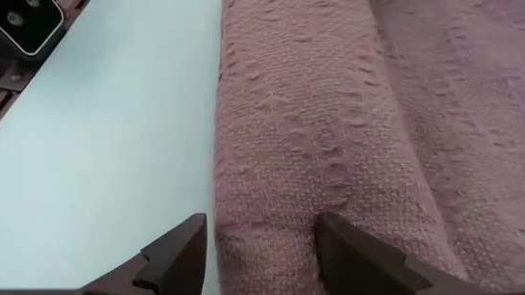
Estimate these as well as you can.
Q1. depth from camera for the rolled towel near [325, 145]
[m]
A1. The camera is 0.116 meters from the rolled towel near [325, 145].

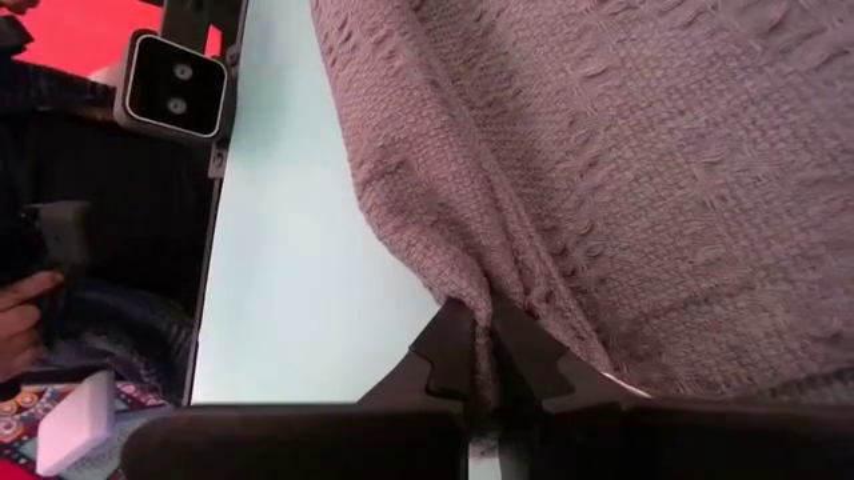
Q2. depth from camera for the towel near [501, 286]
[m]
A2. The camera is 0.109 meters from the towel near [501, 286].

